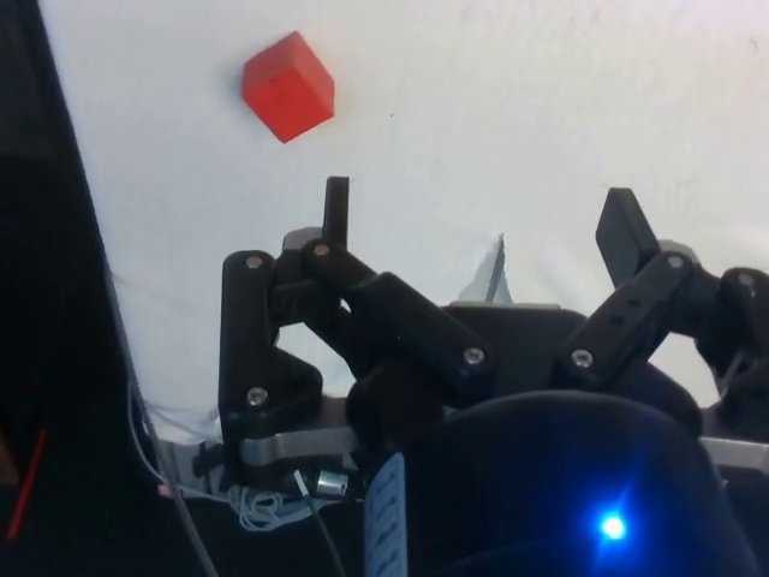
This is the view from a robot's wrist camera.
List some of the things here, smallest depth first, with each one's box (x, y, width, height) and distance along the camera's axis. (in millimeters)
- red cube: [242, 32, 92, 111]; 519 mm
- red stick: [7, 429, 40, 111]; 1034 mm

